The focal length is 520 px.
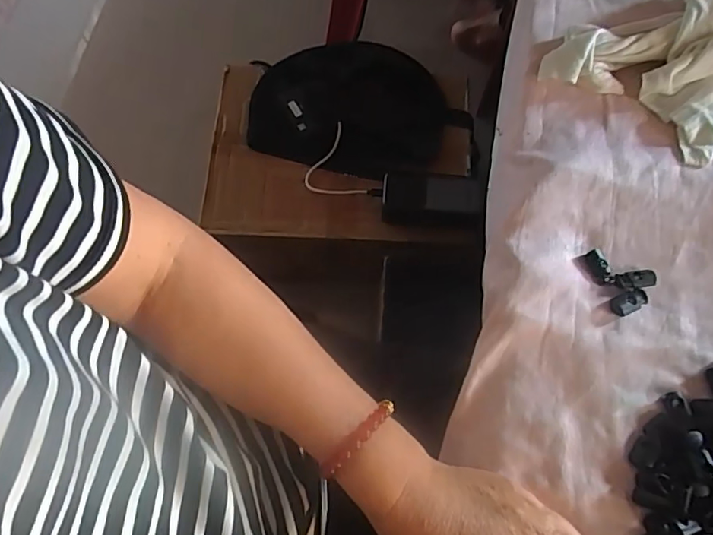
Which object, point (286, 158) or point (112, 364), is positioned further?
point (286, 158)

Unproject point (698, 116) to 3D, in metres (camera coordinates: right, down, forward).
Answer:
(0.273, -0.120, 0.417)

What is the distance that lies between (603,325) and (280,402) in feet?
0.771

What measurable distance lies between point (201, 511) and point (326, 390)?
0.094 metres

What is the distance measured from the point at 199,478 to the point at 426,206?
46.8 centimetres

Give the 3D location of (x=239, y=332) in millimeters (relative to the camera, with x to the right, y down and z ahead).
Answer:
(-69, 38, 309)

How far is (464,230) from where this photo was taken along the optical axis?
69.5cm

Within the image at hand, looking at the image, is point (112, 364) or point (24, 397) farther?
point (112, 364)

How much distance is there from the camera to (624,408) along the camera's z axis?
1.170 feet

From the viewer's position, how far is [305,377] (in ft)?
1.028

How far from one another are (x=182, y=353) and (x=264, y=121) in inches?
20.32

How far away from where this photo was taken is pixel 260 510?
322 mm

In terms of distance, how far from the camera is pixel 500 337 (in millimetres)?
368

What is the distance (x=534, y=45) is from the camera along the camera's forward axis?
455 millimetres

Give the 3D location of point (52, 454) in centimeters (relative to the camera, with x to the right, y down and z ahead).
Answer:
(-12.5, 7.6, 21.4)

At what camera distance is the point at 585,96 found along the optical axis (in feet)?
1.434

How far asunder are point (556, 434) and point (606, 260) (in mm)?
136

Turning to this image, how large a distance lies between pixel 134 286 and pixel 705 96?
45.2cm

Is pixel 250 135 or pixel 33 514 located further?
pixel 250 135

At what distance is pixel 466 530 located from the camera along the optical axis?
0.293 meters

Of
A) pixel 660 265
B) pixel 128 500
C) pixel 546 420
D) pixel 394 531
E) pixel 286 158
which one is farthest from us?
pixel 286 158

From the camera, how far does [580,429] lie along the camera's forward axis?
354mm

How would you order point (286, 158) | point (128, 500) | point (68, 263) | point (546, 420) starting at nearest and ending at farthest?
point (68, 263), point (128, 500), point (546, 420), point (286, 158)
